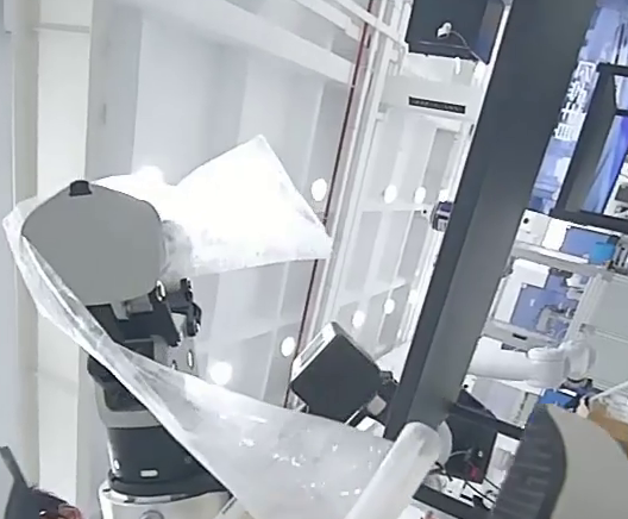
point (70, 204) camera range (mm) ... 236
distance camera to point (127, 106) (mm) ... 3805
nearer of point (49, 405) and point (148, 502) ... point (148, 502)
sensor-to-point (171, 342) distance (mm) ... 272
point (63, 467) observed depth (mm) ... 3504
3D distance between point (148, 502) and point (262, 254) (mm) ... 148
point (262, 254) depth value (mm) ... 232
